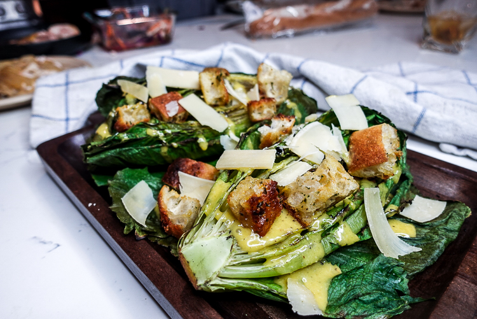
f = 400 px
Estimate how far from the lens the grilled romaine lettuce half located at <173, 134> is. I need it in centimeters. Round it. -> approx. 34 centimeters
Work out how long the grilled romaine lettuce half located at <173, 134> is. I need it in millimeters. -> approx. 203 millimeters
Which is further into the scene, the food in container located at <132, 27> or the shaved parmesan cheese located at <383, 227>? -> the food in container
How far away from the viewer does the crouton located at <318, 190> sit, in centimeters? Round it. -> approx. 25 centimeters
